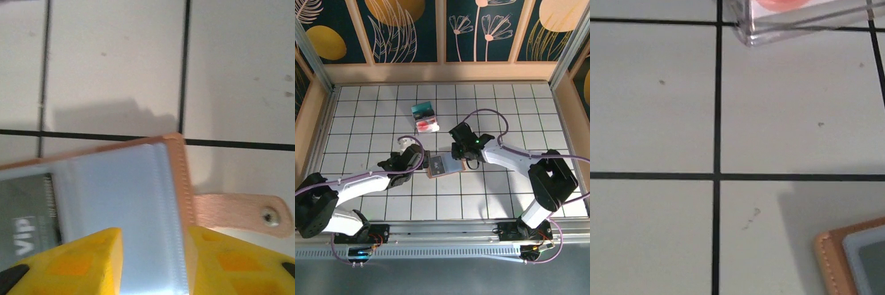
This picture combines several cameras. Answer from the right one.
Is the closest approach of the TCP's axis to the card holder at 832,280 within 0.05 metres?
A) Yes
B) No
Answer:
B
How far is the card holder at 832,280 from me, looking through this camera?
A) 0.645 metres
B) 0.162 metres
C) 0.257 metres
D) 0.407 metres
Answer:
B
